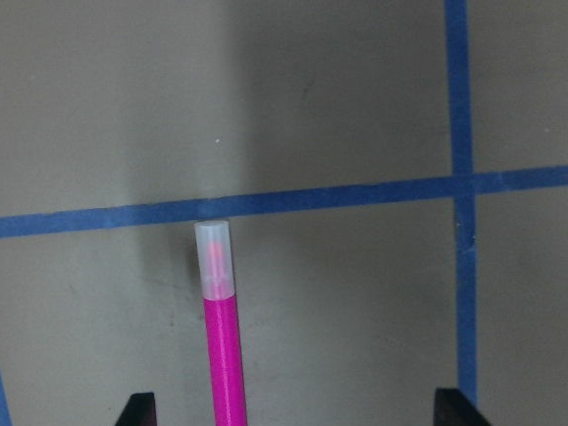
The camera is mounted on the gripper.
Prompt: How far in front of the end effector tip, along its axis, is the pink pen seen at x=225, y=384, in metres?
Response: 0.065 m

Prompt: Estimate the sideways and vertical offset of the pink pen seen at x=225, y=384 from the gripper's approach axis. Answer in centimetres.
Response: Left by 2.9 cm / down by 2.3 cm

